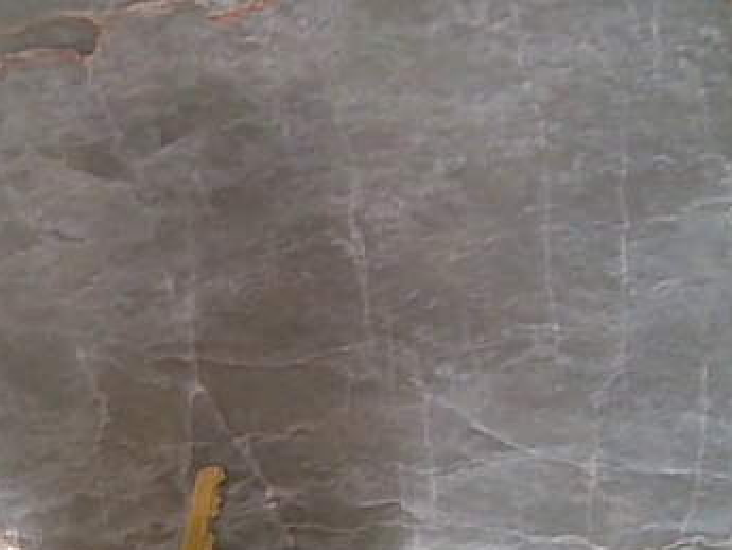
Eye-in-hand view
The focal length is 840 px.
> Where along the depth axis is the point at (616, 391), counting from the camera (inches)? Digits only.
4.4
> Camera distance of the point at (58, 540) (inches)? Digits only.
4.0
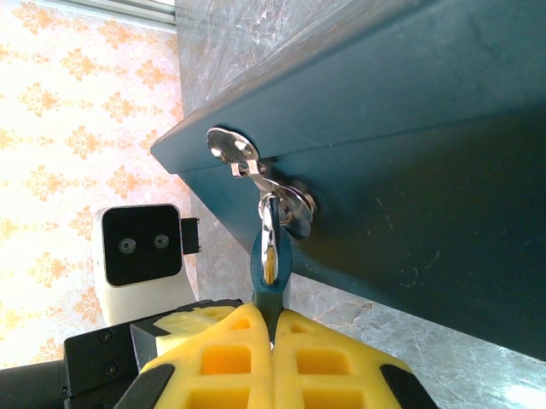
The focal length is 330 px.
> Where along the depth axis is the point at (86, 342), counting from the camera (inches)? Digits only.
6.0
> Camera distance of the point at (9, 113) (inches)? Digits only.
21.0
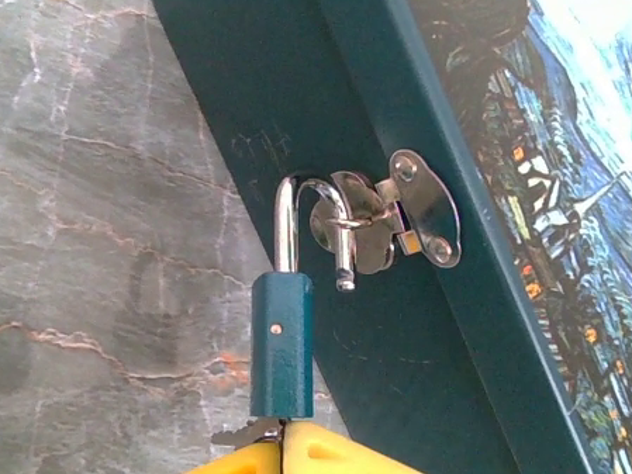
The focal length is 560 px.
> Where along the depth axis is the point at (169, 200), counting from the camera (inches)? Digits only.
5.6
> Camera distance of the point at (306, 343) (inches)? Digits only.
3.8
